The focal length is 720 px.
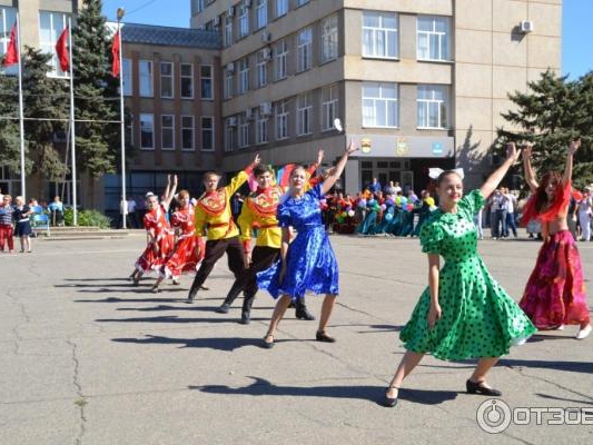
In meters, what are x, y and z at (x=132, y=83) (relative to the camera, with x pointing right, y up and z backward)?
(-11.15, 9.45, -49.58)

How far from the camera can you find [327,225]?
32.4 meters

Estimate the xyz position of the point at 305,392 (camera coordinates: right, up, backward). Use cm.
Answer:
(7, -133, -569)

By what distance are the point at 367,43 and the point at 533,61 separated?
944cm

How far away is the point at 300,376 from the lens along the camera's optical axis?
6.16 metres

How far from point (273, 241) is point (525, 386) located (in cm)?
411

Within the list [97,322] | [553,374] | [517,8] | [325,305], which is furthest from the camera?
[517,8]

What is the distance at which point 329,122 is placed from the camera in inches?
1480

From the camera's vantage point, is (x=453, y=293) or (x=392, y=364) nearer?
(x=453, y=293)

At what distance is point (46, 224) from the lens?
32390 mm

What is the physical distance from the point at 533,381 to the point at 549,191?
2777 mm

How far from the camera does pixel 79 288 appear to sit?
12.9 meters

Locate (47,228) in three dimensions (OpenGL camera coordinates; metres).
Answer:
(-11.06, -0.27, -32.36)

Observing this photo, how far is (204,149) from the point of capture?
5225 cm

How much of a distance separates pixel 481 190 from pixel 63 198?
43.8m

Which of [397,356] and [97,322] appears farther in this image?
[97,322]

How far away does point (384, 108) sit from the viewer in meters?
36.4

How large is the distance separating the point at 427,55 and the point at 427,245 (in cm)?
3320

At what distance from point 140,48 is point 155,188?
9.62 metres

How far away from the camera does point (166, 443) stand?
458 cm

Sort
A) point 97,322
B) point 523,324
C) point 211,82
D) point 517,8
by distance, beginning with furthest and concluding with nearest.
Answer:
point 211,82, point 517,8, point 97,322, point 523,324

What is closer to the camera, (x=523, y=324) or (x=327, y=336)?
(x=523, y=324)

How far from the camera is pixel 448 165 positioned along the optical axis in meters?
37.6
